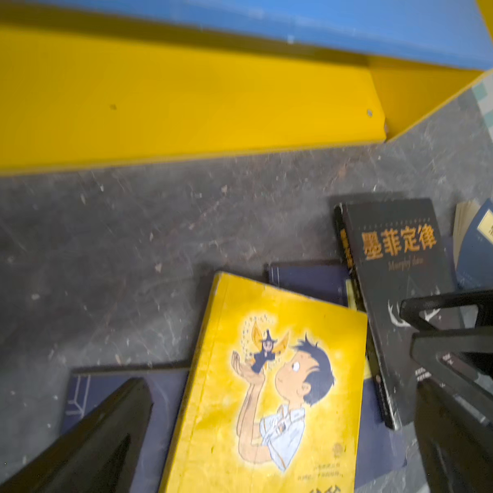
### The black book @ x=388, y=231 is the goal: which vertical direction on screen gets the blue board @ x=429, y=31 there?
Down

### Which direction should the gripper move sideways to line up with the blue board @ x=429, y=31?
Right

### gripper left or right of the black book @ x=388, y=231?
Left

